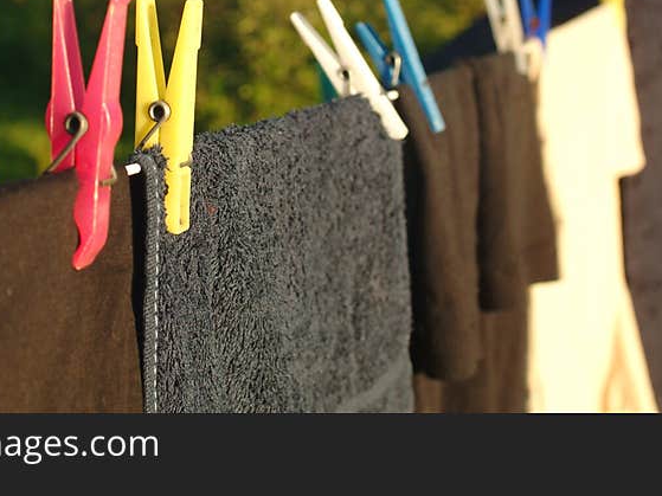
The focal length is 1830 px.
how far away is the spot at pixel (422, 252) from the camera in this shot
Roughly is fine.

77 cm

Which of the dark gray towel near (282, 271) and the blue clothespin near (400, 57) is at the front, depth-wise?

the dark gray towel

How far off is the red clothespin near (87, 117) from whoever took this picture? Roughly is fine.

57 cm

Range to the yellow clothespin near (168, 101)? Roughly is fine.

59 cm

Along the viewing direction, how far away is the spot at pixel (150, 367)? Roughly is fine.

58 cm

